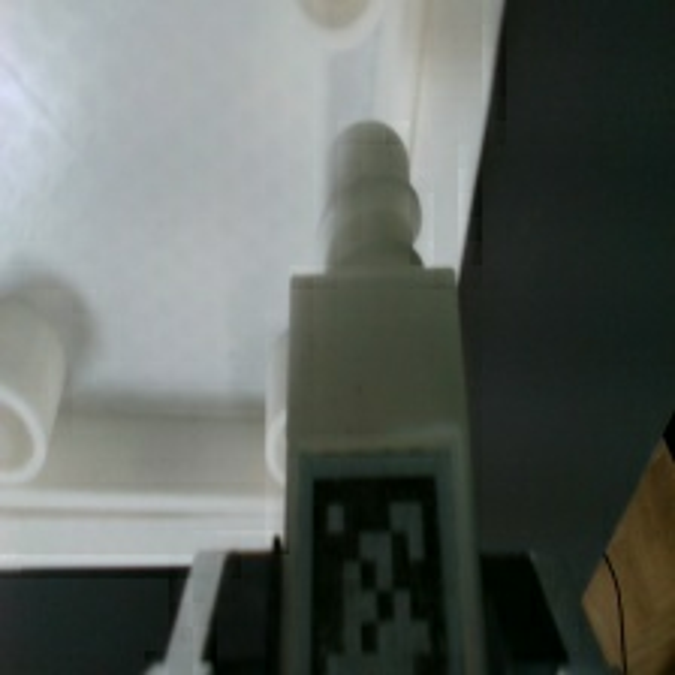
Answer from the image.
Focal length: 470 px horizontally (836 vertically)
Need depth of the spot at (604, 465) from the camera. Answer in centimeters. Just the number.
26.6
Which is nearer to the camera, would you say: the spot at (432, 70) or the spot at (10, 450)?
spot at (432, 70)
From where this photo was taken, how far away is the spot at (236, 522), in centimeters? Just the number.
21.0
Along the viewing direction, how far away is the spot at (619, 79), in centimeters? Just the number.
17.6
What is the direct line distance between the spot at (43, 495) and the spot at (236, 522), in centimeters? Just the number.
8.0
